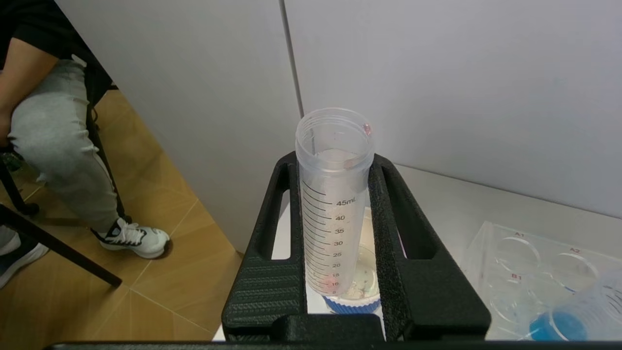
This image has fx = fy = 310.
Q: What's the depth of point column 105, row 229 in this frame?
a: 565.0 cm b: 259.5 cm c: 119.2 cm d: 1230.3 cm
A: c
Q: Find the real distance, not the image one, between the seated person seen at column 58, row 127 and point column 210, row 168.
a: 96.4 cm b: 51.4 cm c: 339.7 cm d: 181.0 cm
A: b
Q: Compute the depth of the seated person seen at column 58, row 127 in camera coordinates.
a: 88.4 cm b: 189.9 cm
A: a
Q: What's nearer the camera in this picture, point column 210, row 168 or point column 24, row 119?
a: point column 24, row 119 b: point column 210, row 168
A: b
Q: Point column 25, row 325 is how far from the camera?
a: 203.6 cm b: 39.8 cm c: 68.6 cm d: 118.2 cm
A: d
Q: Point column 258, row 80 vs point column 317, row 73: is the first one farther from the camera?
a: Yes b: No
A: a
